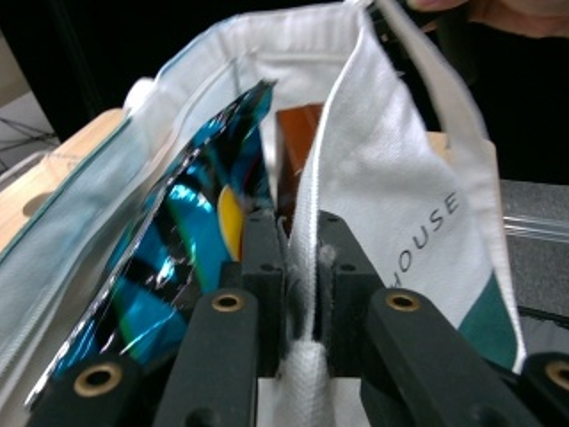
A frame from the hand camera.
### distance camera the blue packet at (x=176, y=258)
5.1 inches

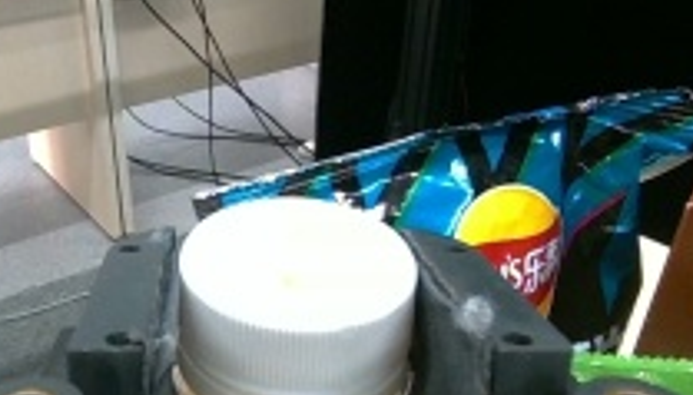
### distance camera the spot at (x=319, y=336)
3.0 inches

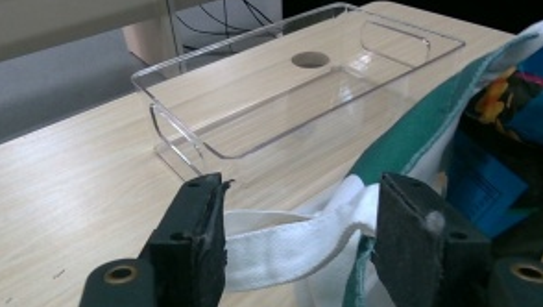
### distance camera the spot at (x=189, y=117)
16.4 inches

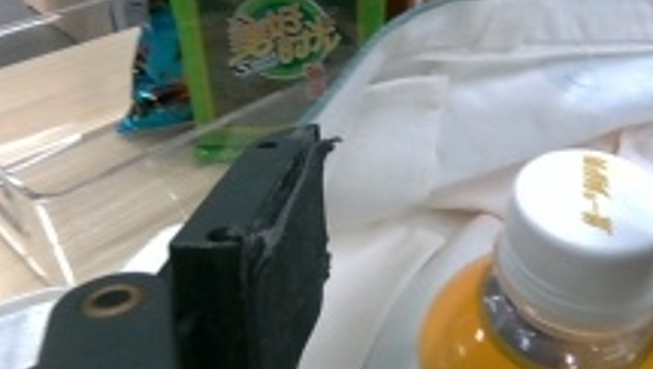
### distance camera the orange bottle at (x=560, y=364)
4.8 inches

